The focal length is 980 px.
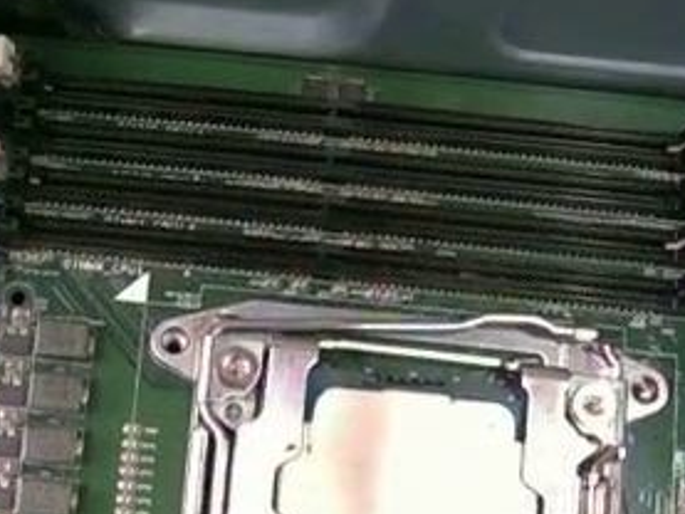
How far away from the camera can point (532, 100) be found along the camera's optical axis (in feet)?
0.725

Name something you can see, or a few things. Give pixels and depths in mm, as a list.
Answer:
- flat square silvery-topped cpu (404, 507): 186 mm
- metal-framed socket (213, 371): 190 mm

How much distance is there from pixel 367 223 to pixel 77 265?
0.059 meters

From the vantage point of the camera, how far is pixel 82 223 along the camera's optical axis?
0.194m

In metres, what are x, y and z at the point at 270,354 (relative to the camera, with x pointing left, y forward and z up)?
(0.014, 0.192, -0.019)

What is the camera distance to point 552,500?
193mm

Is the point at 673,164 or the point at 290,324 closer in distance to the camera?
the point at 290,324

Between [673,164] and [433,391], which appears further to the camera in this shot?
[673,164]

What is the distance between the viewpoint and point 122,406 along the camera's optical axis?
19.0 cm

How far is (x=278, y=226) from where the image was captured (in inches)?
8.04

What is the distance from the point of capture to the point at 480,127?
0.214 m

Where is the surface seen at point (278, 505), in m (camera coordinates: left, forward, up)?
(0.012, 0.184, -0.047)

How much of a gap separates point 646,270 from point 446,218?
0.042 metres

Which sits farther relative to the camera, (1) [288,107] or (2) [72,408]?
(1) [288,107]

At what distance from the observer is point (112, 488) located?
0.607ft

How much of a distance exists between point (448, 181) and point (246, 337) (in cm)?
5.2

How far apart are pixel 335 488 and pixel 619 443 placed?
0.186 feet

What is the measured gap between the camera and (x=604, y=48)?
0.213m
